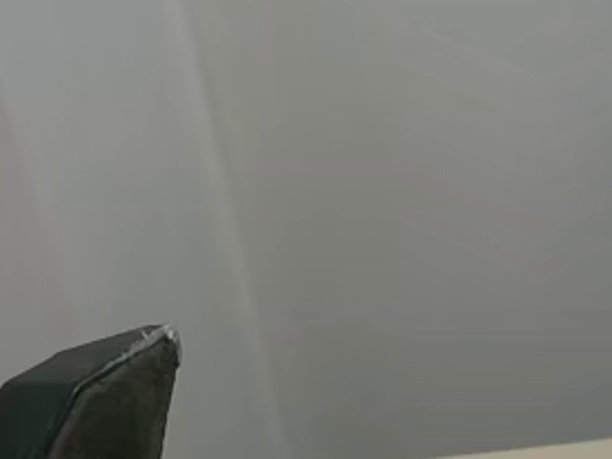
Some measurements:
Which is farther from the spot the photo was taken from, point (530, 14) or point (119, 364)?
Point (530, 14)
Measure the straight-line distance from point (230, 181) to point (201, 88). I need it in m.
0.100 m
Farther one, point (114, 348) or point (56, 226)?
Point (56, 226)
What's the depth to point (201, 88) in m?
0.920 m
